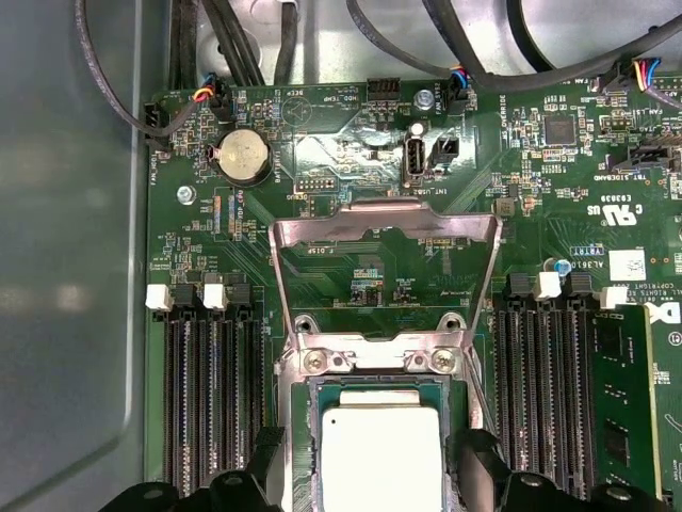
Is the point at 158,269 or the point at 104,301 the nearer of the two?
the point at 104,301

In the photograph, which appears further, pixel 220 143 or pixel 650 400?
pixel 220 143

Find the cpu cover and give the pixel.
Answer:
[384, 221]

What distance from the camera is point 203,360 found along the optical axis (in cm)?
15.9

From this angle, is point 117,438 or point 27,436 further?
point 117,438

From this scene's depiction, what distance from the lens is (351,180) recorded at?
16.5 centimetres

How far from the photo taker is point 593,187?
6.30 inches

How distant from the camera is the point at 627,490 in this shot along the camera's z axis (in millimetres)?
97

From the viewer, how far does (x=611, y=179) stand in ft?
0.524

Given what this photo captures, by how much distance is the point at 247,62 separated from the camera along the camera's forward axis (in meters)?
0.182

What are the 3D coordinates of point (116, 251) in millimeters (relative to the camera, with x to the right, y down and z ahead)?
(-81, -4, 151)

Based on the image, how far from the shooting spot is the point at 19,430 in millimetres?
106

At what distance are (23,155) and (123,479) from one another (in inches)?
4.49

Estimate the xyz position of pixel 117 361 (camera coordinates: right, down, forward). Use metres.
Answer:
(-0.080, 0.036, 0.150)

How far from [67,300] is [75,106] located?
0.060 m

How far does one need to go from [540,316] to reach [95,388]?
15.6 centimetres

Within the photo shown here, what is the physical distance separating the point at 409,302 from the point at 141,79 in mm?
138

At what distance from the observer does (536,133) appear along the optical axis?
16.3 cm

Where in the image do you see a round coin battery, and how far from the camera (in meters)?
(240,157), 0.161 meters
